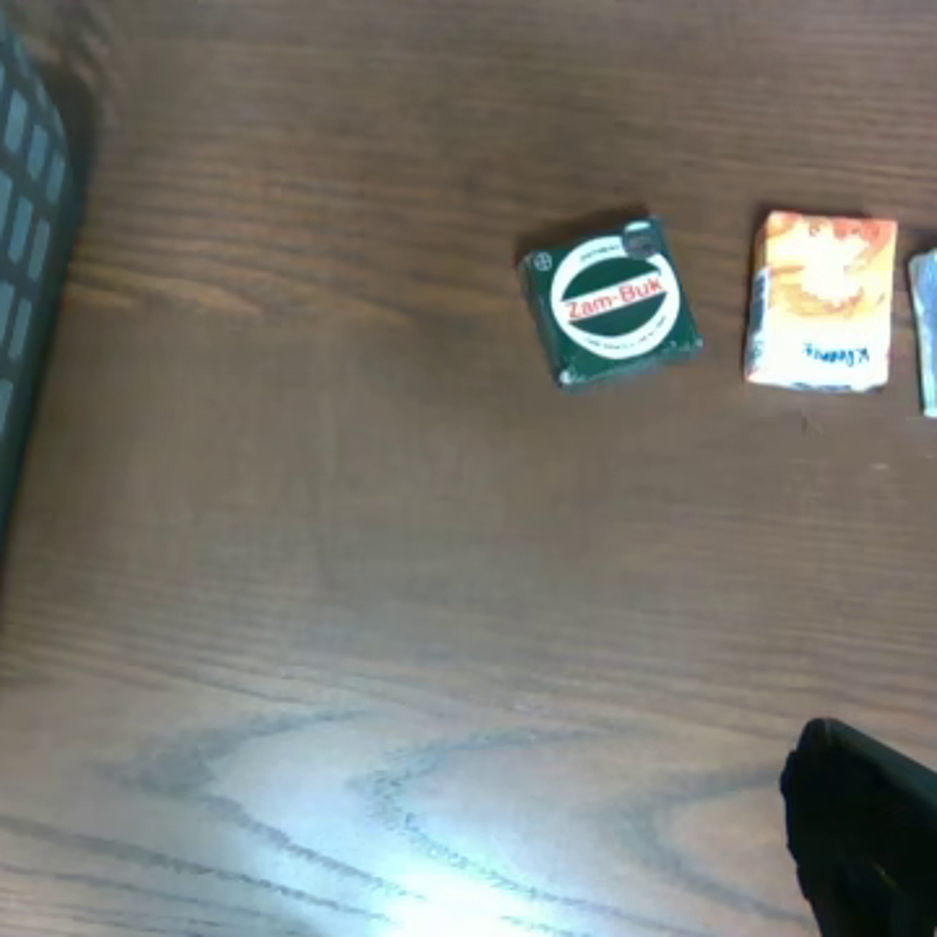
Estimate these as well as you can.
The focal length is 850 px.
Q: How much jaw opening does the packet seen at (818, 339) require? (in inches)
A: 2.2 inches
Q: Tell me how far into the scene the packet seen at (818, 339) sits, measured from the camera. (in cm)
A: 36.2 centimetres
